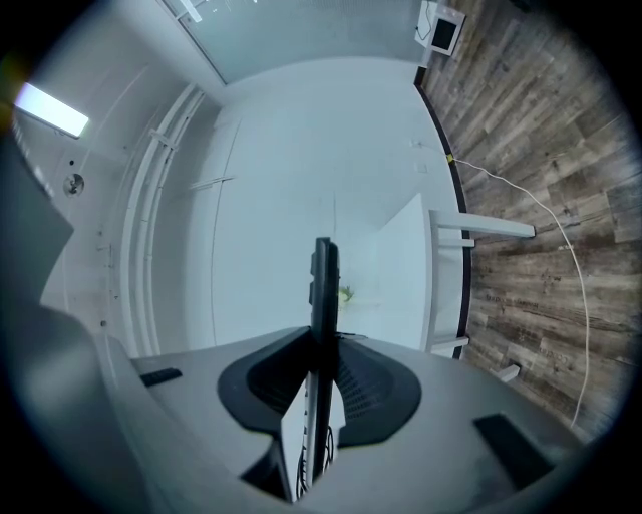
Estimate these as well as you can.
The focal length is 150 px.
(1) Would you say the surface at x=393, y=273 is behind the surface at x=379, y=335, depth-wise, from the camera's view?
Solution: no
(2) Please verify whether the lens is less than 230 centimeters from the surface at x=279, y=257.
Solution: yes
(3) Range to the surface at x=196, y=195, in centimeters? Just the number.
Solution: 141.4
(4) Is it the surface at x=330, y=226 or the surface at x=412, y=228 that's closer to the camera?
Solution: surface at x=412, y=228
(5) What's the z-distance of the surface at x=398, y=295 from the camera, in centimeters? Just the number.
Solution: 66.2
